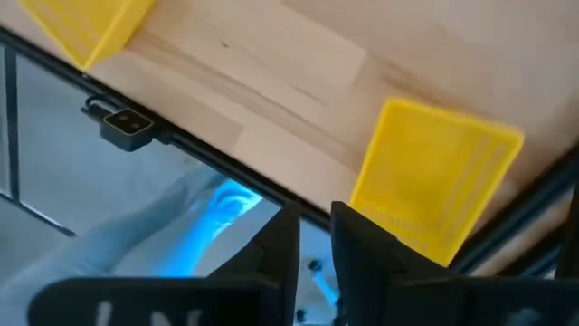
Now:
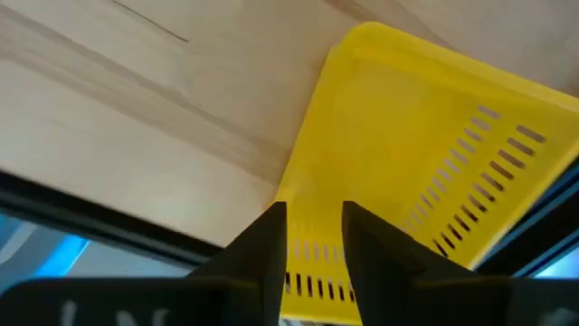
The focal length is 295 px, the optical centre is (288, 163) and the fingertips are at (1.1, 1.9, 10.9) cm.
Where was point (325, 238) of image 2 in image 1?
[390, 208]
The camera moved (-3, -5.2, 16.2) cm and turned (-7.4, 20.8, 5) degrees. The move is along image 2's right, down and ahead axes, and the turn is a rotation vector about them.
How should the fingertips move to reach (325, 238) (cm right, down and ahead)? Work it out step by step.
In image 1: (390, 208)
Lens distortion: small
Without the rotation = (390, 208) rotated by (7.4, -20.8, -5) degrees = (280, 164)
Parallax in y = 164 - 238 = -74 px
Pixels from centre = 164 - 163 = 1 px
Depth = (focal length * move down - pixels from centre * move ahead) / parallax = (295 * (-5.2) - 1 * 16.2) / (-74) = (-1534 - 16.2) / (-74) = -1550.2 / (-74) = 20.9 cm
Right of the camera = (x - centre x) * depth / focal length = (325 - 288) * 20.9 / 295 = 2.6 cm
Down from the camera = (y - centre y) * depth / focal length = (238 - 163) * 20.9 / 295 = 5.3 cm
Offset = (right, down, depth) - fingertips = (2.6, 5.3, 20.9) - (1.1, 1.9, 10.9) = (1.5, 3.4, 10.0) cm
If I closed now, would that point be between the fingertips? no
